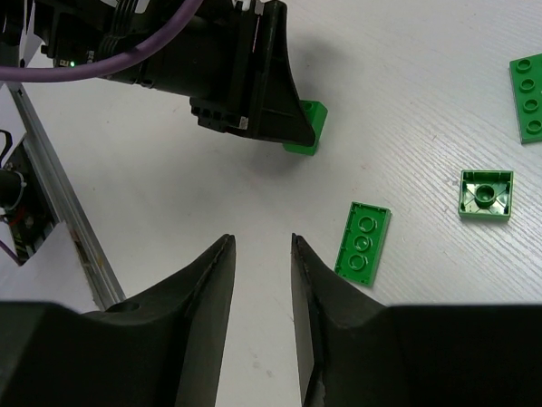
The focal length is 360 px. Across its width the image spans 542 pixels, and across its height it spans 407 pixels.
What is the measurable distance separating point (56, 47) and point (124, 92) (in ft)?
1.13

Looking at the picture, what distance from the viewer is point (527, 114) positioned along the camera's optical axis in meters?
0.25

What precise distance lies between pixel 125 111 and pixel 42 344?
53.9 centimetres

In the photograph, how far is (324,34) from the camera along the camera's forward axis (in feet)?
1.19

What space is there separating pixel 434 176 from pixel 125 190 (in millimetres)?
381

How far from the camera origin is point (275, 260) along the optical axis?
13.35 inches

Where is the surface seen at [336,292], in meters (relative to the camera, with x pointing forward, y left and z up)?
(0.086, -0.016, -0.022)

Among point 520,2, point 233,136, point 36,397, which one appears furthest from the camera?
point 233,136

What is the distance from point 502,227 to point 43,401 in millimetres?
285

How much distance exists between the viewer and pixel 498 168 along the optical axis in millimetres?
258

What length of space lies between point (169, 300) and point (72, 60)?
0.639ft

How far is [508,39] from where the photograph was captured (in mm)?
272

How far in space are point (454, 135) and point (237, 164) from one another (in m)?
0.21

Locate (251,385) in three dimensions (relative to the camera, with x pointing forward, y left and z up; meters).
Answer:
(0.325, 0.018, -0.168)

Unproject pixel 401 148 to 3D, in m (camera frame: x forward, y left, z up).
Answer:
(0.299, -0.111, 0.047)

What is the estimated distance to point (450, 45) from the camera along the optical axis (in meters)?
0.29

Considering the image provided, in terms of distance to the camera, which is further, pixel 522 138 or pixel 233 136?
pixel 233 136

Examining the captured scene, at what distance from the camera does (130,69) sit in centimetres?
22.6

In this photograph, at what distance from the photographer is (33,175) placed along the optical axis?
60.1 cm

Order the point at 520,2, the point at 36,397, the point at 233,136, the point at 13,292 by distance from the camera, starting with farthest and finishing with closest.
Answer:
1. the point at 13,292
2. the point at 233,136
3. the point at 520,2
4. the point at 36,397

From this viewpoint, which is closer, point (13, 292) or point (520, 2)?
point (520, 2)

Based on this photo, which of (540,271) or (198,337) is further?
(540,271)

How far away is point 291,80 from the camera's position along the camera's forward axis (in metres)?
0.28
